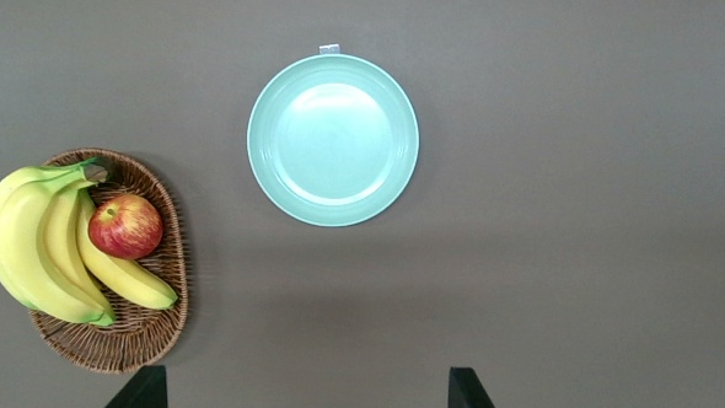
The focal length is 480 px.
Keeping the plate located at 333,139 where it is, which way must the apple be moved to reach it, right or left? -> right
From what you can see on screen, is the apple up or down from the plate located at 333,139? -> down
